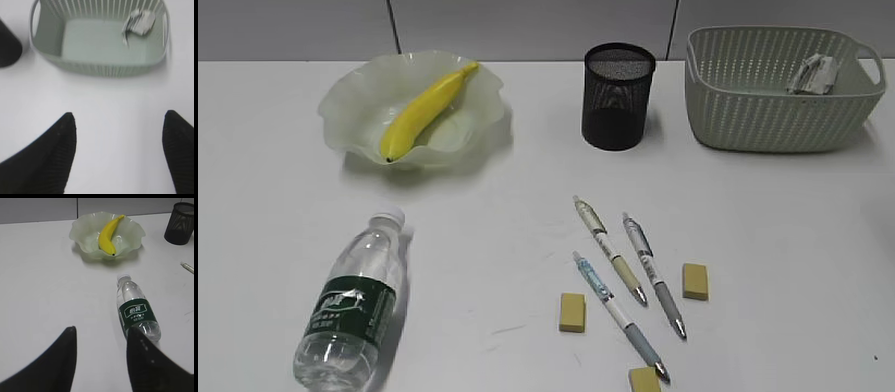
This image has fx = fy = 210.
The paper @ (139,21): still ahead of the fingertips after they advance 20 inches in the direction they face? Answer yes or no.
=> No
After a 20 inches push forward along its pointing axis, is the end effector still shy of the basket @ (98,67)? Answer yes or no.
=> No
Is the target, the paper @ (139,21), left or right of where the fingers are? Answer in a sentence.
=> For alignment with the paper @ (139,21), the direction of travel is right.
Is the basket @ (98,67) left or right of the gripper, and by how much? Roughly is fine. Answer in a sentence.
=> I need to move sideways to line up with the basket @ (98,67), and the move is 1 inch to the left.
